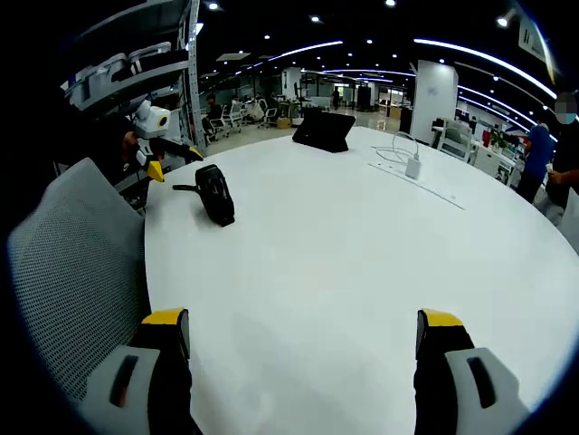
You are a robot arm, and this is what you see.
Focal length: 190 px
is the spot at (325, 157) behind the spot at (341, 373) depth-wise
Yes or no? Yes.
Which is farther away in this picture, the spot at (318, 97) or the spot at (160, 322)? The spot at (318, 97).
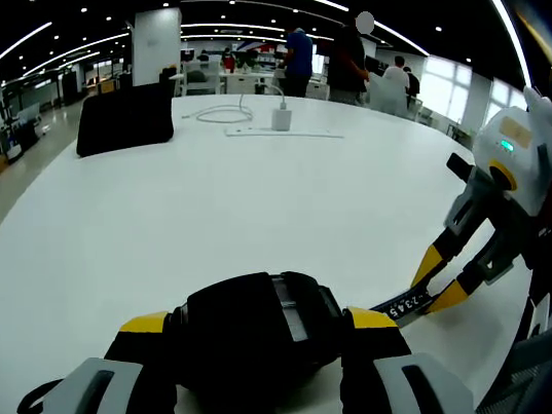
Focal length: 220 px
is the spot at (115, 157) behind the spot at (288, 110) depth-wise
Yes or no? No.
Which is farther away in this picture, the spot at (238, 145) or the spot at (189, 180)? The spot at (238, 145).
